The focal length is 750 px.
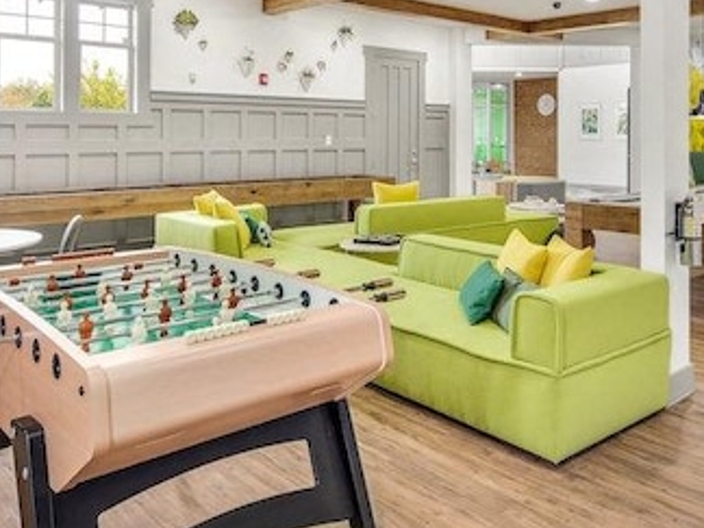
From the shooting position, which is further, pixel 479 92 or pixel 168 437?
pixel 479 92

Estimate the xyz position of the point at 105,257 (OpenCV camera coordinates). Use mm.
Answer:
(-996, -32, 3207)

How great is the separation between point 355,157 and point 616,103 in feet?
20.8

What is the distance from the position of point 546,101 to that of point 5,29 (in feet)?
34.3

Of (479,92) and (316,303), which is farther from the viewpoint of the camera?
(479,92)

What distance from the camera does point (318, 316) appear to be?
1946mm

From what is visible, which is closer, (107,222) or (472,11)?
(107,222)

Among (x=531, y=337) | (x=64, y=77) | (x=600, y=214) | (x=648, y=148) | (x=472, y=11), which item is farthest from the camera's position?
(x=472, y=11)

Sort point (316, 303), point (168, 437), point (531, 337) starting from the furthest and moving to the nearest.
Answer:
point (531, 337)
point (316, 303)
point (168, 437)

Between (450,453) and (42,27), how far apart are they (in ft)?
19.3

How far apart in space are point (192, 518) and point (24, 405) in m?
0.98

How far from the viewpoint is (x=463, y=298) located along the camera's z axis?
3.61 meters

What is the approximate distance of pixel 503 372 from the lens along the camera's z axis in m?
3.12

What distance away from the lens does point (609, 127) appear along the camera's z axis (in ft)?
43.6

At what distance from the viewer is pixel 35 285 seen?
274 cm

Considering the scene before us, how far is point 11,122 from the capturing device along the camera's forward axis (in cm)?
691

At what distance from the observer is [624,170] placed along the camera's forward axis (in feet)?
43.0

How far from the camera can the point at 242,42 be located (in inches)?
325

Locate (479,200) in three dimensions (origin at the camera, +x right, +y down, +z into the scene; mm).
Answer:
(1193, -589, 6895)

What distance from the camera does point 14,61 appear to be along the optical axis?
699 cm

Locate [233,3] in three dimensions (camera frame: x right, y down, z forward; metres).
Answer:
(-1.26, -2.83, 8.16)

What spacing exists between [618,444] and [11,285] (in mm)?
2450

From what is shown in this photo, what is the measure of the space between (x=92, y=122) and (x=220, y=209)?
7.79 ft
